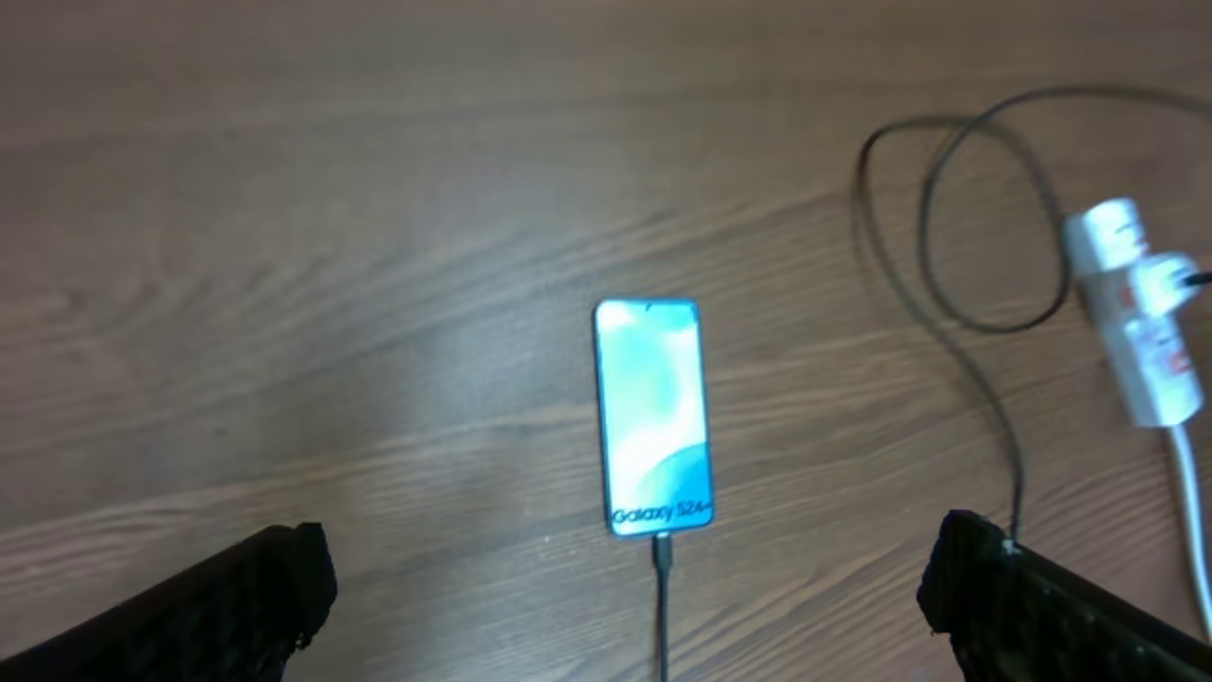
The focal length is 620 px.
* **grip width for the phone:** 76 mm
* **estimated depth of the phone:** 426 mm
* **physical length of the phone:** 158 mm
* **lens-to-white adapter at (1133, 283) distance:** 517 mm
